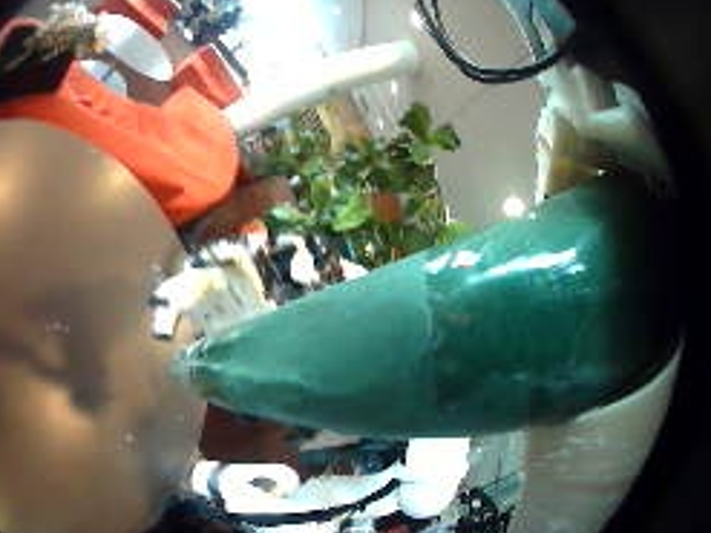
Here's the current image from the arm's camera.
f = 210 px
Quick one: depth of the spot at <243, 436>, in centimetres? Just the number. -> 122.8
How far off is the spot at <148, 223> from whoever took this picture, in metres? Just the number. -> 0.404
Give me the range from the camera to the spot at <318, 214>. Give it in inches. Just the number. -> 45.3
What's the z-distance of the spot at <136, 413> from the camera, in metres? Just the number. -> 0.212
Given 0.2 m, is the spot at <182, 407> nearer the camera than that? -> nope
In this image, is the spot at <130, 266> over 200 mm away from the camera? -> yep
